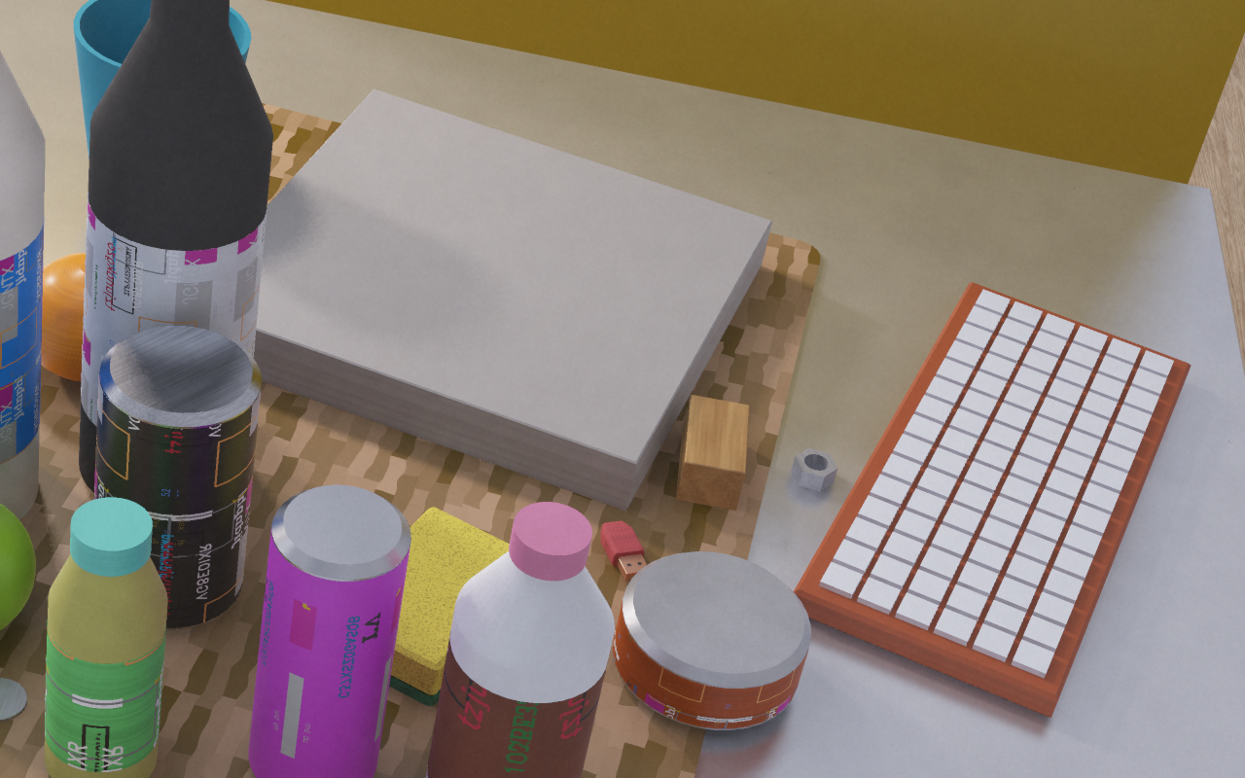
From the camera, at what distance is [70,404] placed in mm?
1127

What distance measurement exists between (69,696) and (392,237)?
1.261ft

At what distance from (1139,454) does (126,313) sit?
1.736ft

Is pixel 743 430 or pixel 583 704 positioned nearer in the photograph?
pixel 583 704

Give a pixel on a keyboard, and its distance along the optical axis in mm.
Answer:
(997, 498), 1166 mm

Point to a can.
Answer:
[711,640]

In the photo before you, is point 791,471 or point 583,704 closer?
point 583,704

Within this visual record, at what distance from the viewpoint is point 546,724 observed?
0.905 meters

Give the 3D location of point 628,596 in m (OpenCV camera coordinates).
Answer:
(0.003, 0.092, 1.038)

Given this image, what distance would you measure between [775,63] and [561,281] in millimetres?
398

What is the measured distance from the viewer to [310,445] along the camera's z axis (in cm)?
113.3

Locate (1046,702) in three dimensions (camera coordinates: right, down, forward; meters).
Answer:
(0.192, 0.142, 1.068)

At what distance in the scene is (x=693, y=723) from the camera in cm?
102.1

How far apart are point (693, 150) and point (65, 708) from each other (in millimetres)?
617

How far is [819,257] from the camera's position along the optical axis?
4.382ft

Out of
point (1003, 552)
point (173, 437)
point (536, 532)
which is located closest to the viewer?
point (536, 532)

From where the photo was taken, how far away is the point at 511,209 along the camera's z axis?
1.265 metres

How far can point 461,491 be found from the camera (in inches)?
44.30

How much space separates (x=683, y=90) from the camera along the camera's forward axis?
146.0cm
